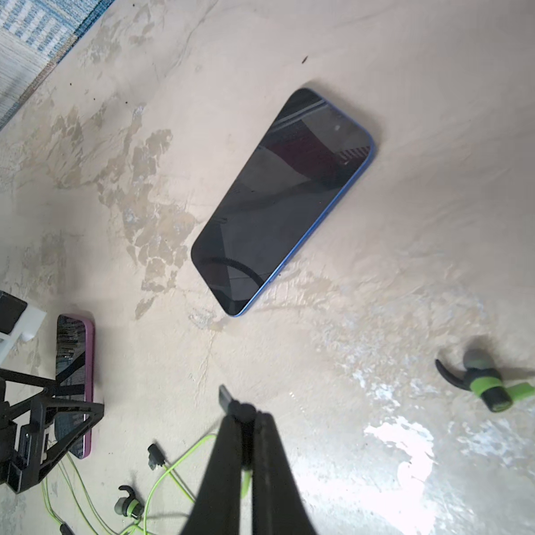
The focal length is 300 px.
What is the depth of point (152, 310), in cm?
29.1
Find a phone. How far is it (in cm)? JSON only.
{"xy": [315, 151], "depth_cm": 19.7}
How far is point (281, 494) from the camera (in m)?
0.065
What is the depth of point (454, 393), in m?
0.156
